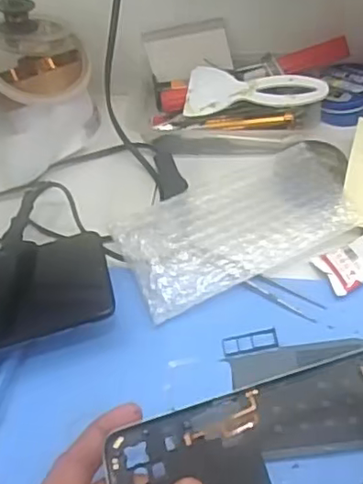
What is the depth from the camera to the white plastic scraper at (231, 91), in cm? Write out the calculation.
Opposite edges: (186, 91), (329, 91)
Actual span across the line of sight ≈ 12.7 cm
Span in pixels = 329 − 186 = 143 px
Focal length ≈ 590 px
Distance = focal length × actual span ÷ span in pixels = 590 × 12.7 ÷ 143 = 52.4 cm
